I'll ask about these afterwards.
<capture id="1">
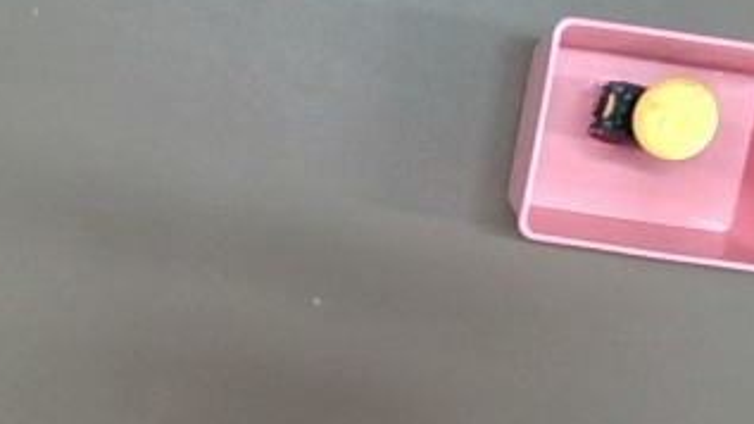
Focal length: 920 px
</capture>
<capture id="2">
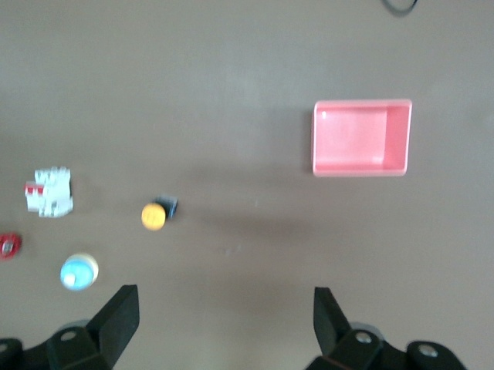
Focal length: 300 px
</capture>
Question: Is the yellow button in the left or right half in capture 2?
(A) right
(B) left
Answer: B

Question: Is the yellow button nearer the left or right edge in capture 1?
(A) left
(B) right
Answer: B

